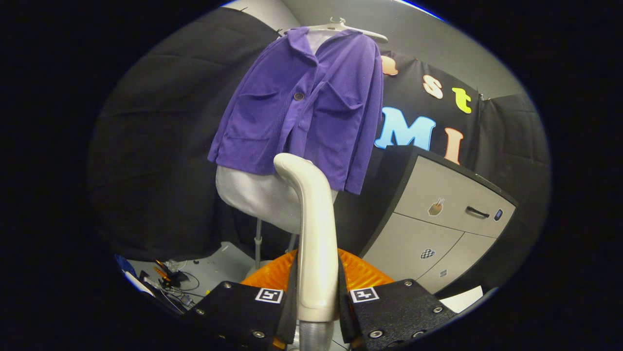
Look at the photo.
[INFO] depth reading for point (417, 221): 30 cm
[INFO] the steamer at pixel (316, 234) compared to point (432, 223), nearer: the steamer at pixel (316, 234)
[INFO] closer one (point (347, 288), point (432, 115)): point (347, 288)
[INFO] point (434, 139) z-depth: 74 cm
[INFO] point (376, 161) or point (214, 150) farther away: point (376, 161)
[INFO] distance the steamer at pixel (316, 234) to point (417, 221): 30 cm
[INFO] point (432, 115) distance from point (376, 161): 54 cm
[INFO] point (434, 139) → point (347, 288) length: 104 cm
